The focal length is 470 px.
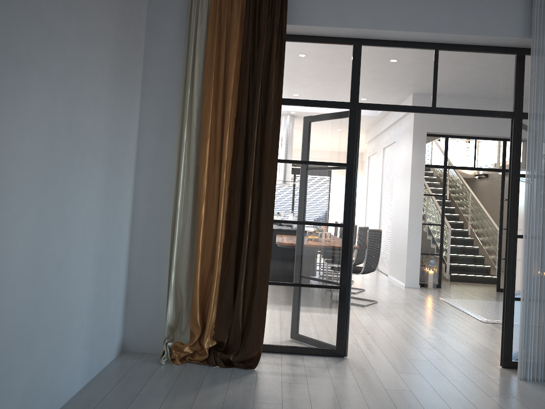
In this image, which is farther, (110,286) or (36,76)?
(110,286)

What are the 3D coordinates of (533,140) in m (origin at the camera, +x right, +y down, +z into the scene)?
(2.06, -0.41, 3.74)

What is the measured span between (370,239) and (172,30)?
3793mm

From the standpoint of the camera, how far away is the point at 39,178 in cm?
229

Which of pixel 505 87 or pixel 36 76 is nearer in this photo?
pixel 36 76

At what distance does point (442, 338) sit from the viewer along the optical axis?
478cm

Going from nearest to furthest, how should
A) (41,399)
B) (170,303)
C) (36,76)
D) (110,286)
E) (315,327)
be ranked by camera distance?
(36,76)
(41,399)
(110,286)
(170,303)
(315,327)

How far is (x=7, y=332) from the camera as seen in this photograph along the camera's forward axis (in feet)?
6.86

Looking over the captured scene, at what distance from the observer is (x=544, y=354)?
12.1 feet

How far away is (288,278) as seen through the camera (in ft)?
13.1

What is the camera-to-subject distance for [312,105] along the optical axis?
4.02m

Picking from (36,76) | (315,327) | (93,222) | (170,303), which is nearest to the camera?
(36,76)

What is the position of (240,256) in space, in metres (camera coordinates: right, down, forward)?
(-0.25, 0.51, 3.69)

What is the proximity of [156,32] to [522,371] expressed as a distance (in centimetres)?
395

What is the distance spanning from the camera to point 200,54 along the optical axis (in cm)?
379

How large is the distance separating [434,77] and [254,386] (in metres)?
2.87

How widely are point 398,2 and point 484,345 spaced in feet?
10.9

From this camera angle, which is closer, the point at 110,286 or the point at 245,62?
the point at 110,286

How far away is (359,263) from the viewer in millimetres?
7455

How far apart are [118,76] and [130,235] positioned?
1.25m

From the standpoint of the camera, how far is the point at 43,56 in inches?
89.0

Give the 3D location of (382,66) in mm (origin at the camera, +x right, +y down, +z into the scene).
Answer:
(940, -1076, 4036)

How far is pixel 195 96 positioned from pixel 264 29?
758 mm
